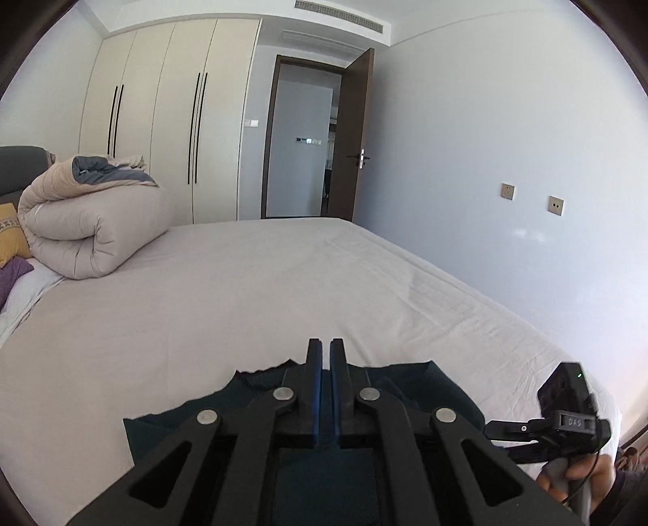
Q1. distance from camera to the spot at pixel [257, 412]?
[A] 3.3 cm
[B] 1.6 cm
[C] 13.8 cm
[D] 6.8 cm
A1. [D] 6.8 cm

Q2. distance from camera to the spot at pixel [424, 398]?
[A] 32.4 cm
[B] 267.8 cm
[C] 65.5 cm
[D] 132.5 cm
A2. [A] 32.4 cm

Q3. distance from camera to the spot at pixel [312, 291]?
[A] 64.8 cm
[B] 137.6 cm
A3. [A] 64.8 cm

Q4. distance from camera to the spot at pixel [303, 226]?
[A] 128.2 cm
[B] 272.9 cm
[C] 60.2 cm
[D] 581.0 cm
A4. [A] 128.2 cm

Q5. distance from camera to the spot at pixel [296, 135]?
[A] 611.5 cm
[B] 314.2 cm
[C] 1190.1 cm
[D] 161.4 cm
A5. [B] 314.2 cm

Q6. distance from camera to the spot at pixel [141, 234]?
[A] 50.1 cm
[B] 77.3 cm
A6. [B] 77.3 cm

